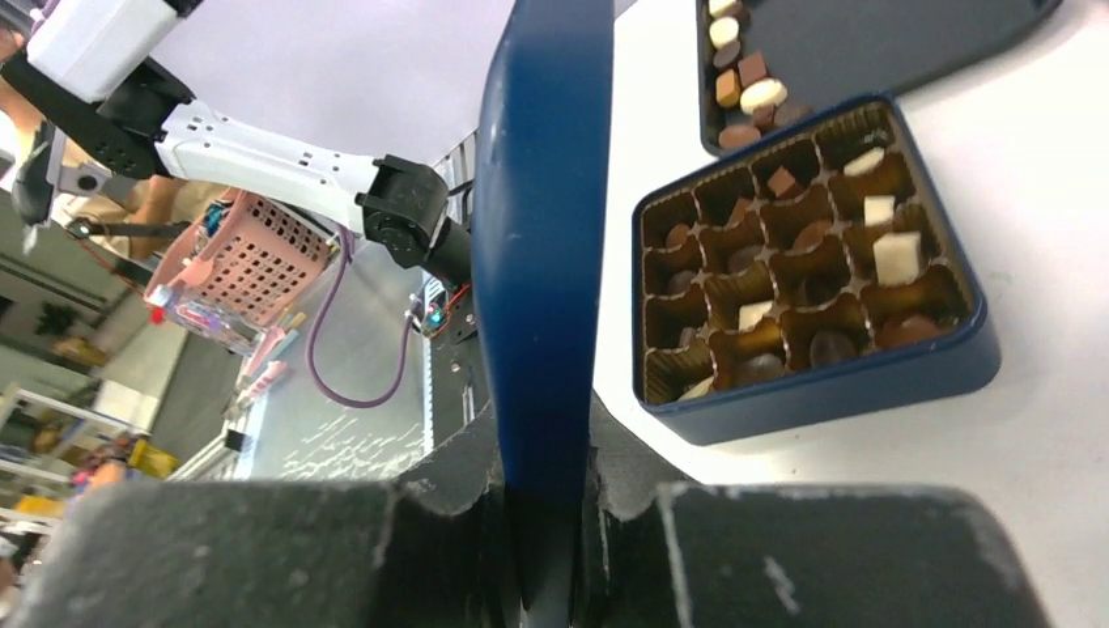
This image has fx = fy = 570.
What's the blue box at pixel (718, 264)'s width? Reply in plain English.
The physical width of the blue box at pixel (718, 264) comes out to 18.2 centimeters.
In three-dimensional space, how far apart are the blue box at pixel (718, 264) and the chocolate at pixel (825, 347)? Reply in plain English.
The real-world distance between the blue box at pixel (718, 264) and the chocolate at pixel (825, 347) is approximately 9.8 centimeters.
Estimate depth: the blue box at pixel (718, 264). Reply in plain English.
The range from the camera to the blue box at pixel (718, 264) is 39.1 centimeters.
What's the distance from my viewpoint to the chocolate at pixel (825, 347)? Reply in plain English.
The camera sees the chocolate at pixel (825, 347) at a depth of 31.8 centimeters.
